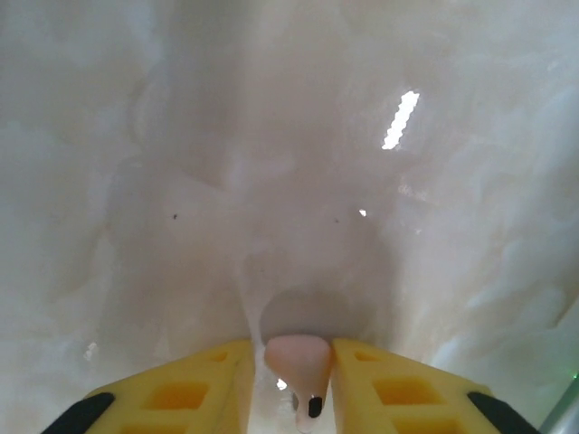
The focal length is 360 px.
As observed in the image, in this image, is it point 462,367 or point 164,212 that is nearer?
point 164,212

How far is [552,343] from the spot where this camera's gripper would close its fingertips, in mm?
72

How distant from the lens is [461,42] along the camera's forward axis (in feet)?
0.231

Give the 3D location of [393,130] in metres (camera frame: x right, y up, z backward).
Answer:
(0.022, 0.019, -0.075)

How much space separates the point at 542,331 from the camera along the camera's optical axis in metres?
0.095

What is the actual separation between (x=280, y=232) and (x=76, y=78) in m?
0.051

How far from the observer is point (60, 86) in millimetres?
68

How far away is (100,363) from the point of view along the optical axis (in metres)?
0.089

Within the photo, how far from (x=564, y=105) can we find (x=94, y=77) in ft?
0.319

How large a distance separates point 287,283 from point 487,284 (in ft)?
0.167

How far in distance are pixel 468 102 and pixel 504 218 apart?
1.15 inches

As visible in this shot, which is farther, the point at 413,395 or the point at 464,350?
the point at 464,350

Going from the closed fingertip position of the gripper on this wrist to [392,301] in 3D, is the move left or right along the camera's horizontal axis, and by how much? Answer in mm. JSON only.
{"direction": "right", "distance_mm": 25}

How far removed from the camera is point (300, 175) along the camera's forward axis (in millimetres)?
77

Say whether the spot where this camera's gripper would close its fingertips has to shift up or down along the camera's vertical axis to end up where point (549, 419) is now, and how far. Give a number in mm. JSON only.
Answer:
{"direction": "down", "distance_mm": 25}

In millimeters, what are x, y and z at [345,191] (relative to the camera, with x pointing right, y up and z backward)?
(12, 7, -79)

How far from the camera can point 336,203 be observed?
8.0 centimetres

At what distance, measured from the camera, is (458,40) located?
70 mm

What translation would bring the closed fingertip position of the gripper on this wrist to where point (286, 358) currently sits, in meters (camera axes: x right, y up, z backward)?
(-0.001, 0.002, 0.007)

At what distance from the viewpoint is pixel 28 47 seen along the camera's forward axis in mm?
66

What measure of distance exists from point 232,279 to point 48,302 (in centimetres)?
4.3

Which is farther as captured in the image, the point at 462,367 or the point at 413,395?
the point at 462,367

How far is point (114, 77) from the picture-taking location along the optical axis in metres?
0.068

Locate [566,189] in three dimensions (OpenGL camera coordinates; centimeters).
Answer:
(6.5, 0.7, -8.2)
